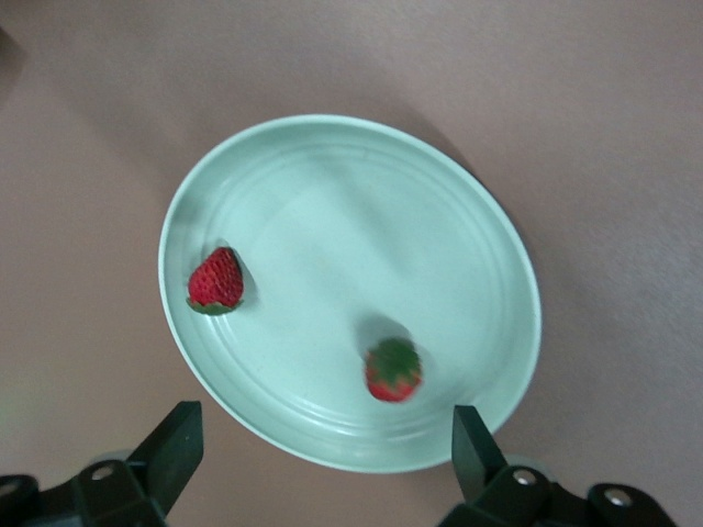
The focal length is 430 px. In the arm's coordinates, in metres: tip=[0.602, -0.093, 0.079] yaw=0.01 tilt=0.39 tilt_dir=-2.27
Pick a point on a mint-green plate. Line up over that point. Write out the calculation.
Mint-green plate: at (365, 236)
Spot straight below the gripper: (373, 326)
Offset right in the image ≈ -0.004 m
Offset up in the image ≈ 0.053 m
Image right, in the arm's axes = (cos(yaw), sin(yaw)) = (cos(0.01), sin(0.01)) = (1.000, 0.010)
Image up, in the arm's axes = (-sin(yaw), cos(yaw)) = (-0.010, 1.000)
Move = offset right × image right + offset up × image up = -0.004 × (1.000, 0.010) + 0.053 × (-0.010, 1.000) = (-0.005, 0.053) m
Target = tip + move = (0.602, -0.093) + (-0.005, 0.053) = (0.597, -0.040) m
Distance to move = √((-0.005)² + 0.053²) = 0.053 m
Lined up already (within 0.02 m)? 0.053 ≥ 0.02, so no
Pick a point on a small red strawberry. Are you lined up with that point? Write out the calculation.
Small red strawberry: at (215, 284)
Spot straight below the gripper: (373, 326)
Offset right in the image ≈ -0.081 m
Offset up in the image ≈ 0.028 m
Image right, in the arm's axes = (cos(yaw), sin(yaw)) = (cos(0.01), sin(0.01)) = (1.000, 0.010)
Image up, in the arm's axes = (-sin(yaw), cos(yaw)) = (-0.010, 1.000)
Move = offset right × image right + offset up × image up = -0.081 × (1.000, 0.010) + 0.028 × (-0.010, 1.000) = (-0.081, 0.027) m
Target = tip + move = (0.602, -0.093) + (-0.081, 0.027) = (0.521, -0.066) m
Distance to move = √((-0.081)² + 0.027²) = 0.085 m
Lined up (within 0.02 m)? 0.085 ≥ 0.02, so no
